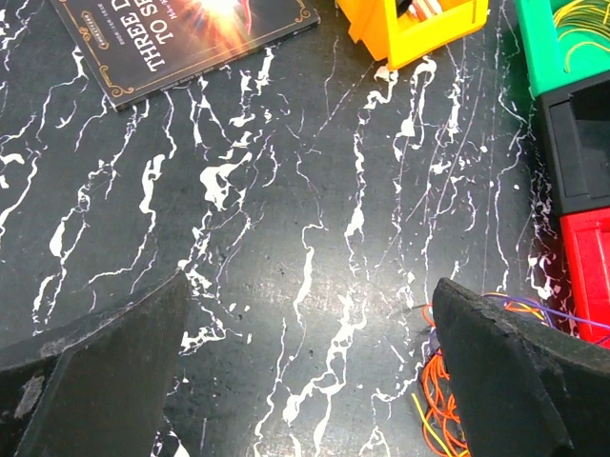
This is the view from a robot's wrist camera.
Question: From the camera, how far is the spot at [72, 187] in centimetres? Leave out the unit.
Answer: 33.6

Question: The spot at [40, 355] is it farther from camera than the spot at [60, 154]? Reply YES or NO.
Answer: NO

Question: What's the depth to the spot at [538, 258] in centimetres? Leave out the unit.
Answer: 38.2

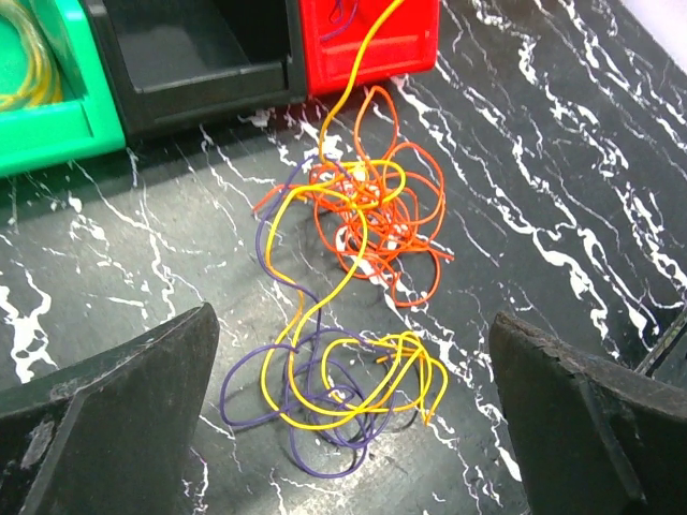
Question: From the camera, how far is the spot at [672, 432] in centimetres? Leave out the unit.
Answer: 6.1

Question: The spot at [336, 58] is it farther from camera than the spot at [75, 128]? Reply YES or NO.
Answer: YES

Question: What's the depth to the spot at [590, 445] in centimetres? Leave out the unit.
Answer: 8.2

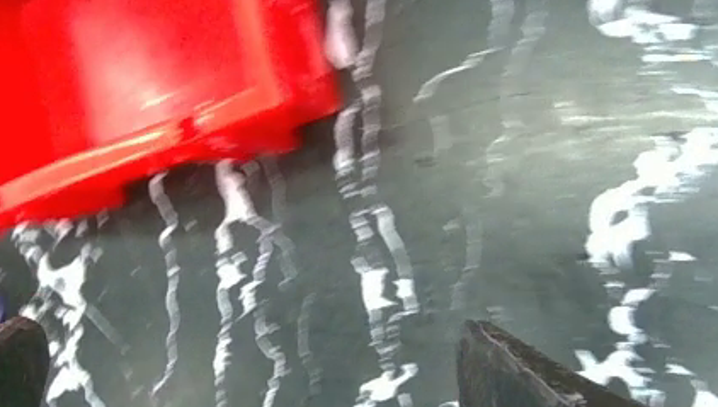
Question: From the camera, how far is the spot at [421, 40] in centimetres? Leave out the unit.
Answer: 28.7

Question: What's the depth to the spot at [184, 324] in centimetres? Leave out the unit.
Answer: 32.3

